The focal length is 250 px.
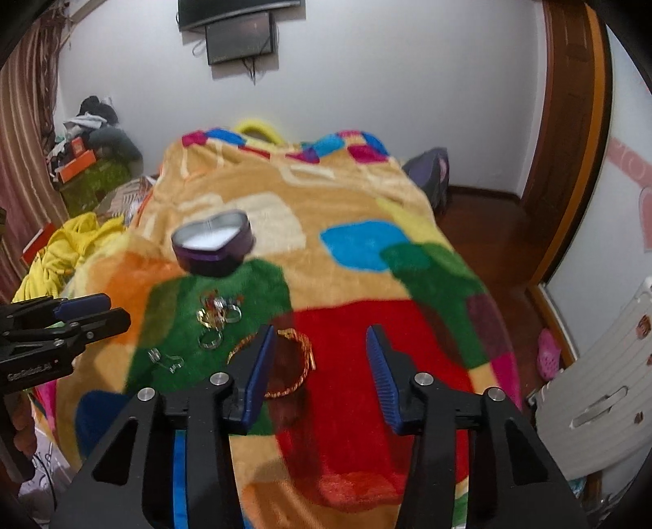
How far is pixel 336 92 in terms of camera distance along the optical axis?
3.965 feet

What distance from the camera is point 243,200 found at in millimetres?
384

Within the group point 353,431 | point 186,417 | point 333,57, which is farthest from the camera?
point 333,57

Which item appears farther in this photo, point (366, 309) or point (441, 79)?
point (441, 79)

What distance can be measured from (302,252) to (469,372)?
20.7cm

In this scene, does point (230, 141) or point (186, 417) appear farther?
point (230, 141)

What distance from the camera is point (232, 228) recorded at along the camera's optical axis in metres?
0.299

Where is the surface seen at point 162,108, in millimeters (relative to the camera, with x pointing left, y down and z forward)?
(1028, -1068, 1182)

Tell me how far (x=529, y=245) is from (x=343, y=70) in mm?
1586

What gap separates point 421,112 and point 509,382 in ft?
5.271

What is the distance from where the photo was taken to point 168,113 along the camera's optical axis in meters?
1.213

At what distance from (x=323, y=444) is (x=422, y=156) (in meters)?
1.563

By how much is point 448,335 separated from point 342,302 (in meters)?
0.094

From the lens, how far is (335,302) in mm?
208

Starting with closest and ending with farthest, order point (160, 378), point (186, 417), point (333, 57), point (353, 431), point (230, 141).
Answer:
point (186, 417), point (353, 431), point (160, 378), point (230, 141), point (333, 57)

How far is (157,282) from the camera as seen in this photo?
24.0 cm

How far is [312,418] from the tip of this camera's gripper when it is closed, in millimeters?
62

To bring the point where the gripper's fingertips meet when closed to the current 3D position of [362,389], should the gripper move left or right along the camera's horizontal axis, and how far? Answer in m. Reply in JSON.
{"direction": "right", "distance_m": 0.029}

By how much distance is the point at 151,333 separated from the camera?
0.191 m

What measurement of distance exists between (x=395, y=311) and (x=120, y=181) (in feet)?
6.521

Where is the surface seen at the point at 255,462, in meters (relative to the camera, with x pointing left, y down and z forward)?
(0.039, 0.122, 0.121)

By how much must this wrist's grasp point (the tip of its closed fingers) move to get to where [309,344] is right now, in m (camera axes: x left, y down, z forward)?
(0.007, 0.019, 0.051)

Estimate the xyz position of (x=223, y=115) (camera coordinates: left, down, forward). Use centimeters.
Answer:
(58.9, -95.9, 128.0)

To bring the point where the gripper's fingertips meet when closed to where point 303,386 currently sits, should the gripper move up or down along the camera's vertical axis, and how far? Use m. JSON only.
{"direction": "down", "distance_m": 0.043}

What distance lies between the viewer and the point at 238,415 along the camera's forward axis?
0.205ft

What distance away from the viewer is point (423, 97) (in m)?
1.182
